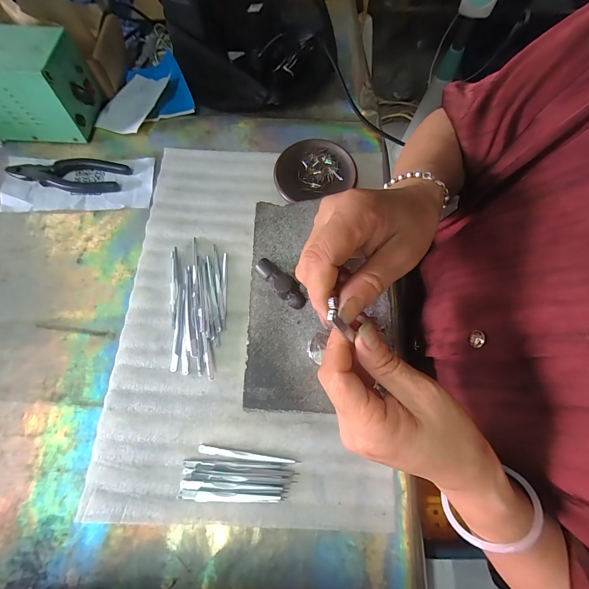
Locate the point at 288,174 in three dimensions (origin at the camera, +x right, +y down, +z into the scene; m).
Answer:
(-0.009, -0.174, 0.413)

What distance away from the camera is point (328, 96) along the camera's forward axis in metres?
0.475

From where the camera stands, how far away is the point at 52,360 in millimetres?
342

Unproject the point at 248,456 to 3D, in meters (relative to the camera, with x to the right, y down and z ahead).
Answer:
(-0.049, 0.175, 0.315)

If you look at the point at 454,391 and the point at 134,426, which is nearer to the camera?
the point at 454,391

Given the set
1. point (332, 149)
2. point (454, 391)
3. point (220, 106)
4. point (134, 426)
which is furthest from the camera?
point (220, 106)

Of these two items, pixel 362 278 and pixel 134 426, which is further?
pixel 134 426

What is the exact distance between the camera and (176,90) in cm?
46.1

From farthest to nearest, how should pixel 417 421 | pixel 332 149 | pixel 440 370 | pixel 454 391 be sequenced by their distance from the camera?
1. pixel 332 149
2. pixel 440 370
3. pixel 454 391
4. pixel 417 421

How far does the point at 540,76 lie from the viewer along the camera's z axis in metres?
0.211

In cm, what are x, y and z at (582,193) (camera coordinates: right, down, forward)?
(18.3, -6.5, 18.4)

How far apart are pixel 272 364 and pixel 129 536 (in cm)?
22.7

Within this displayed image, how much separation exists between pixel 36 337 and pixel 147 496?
0.230 m

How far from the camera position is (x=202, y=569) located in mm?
289

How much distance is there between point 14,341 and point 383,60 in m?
1.560

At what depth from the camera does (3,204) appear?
40.4 centimetres

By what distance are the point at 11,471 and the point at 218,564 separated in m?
0.242

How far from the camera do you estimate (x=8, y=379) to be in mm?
335

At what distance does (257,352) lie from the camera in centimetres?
29.2

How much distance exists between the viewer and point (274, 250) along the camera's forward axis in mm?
324

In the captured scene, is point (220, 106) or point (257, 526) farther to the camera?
point (220, 106)

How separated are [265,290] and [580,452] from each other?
26.5cm

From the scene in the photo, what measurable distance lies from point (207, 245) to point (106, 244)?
137 mm
